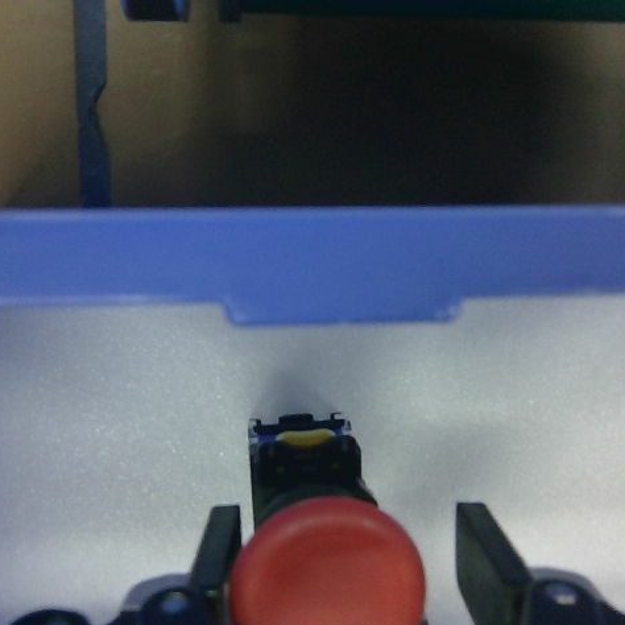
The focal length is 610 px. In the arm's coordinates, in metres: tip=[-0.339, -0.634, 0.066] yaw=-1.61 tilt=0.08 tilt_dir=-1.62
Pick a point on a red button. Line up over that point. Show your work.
Red button: pixel (330, 566)
Going straight down, the gripper lands at: (348, 541)
Offset right in the picture: about -0.008 m
Offset up in the picture: about 0.010 m, after correcting for the viewing angle (in raw pixels, the point is below the landing spot)
Picture right, in the arm's axes = (cos(yaw), sin(yaw)) = (cos(-1.61), sin(-1.61)) = (-0.039, -0.999)
Picture up, in the arm's axes = (-sin(yaw), cos(yaw)) = (0.999, -0.039)
Move = offset right * picture right + offset up * picture up = -0.008 * (-0.039, -0.999) + 0.010 * (0.999, -0.039) = (0.010, 0.008) m
New position = tip + move = (-0.339, -0.634) + (0.010, 0.008) = (-0.329, -0.626) m
Length of the move = sqrt(0.010^2 + 0.008^2) = 0.013 m
Already lined up (within 0.02 m)? 0.013 < 0.02, so yes
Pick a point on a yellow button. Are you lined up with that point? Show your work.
Yellow button: pixel (294, 438)
Going straight down, the gripper lands at: (348, 541)
Offset right in the picture: about -0.013 m
Offset up in the picture: about 0.026 m
Picture right, in the arm's axes = (cos(yaw), sin(yaw)) = (cos(-1.61), sin(-1.61)) = (-0.039, -0.999)
Picture up, in the arm's axes = (-sin(yaw), cos(yaw)) = (0.999, -0.039)
Move = offset right * picture right + offset up * picture up = -0.013 * (-0.039, -0.999) + 0.026 * (0.999, -0.039) = (0.026, 0.012) m
New position = tip + move = (-0.339, -0.634) + (0.026, 0.012) = (-0.313, -0.622) m
Length of the move = sqrt(0.026^2 + 0.012^2) = 0.029 m
Lined up (within 0.02 m)? 0.029 >= 0.02, so no
